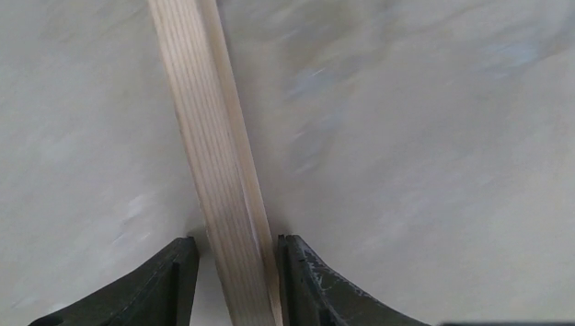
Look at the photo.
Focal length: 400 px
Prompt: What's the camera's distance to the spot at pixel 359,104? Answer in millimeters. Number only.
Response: 144

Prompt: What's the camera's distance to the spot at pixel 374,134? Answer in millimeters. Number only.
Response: 146

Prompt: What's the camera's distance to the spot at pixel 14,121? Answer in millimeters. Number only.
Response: 133

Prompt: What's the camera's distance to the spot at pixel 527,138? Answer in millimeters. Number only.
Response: 152

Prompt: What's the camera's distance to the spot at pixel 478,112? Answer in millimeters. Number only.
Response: 149

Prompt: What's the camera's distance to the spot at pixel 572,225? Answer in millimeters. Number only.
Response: 160

